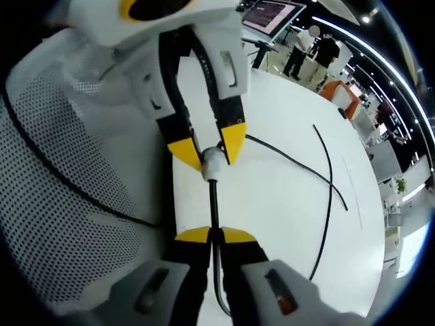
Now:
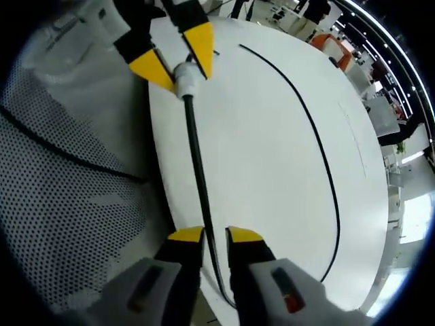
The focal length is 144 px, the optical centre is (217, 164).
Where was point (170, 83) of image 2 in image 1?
[198, 163]
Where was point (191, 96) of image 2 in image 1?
[215, 181]
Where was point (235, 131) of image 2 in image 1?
[244, 195]
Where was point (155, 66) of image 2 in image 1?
[189, 149]
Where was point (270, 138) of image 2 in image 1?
[274, 202]
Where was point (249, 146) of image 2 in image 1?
[254, 209]
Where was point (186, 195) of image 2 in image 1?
hidden
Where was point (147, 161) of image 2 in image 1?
[163, 211]
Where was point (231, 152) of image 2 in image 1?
[238, 214]
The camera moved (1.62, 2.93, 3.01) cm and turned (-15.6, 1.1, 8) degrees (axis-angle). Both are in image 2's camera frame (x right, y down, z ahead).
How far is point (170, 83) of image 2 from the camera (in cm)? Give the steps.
In image 1: (198, 163)
Lens distortion: too large to triangulate
Depth by eye ≈ 9.5 cm
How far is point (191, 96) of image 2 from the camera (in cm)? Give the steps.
In image 1: (215, 181)
Lens distortion: too large to triangulate
Depth by eye ≈ 9.4 cm
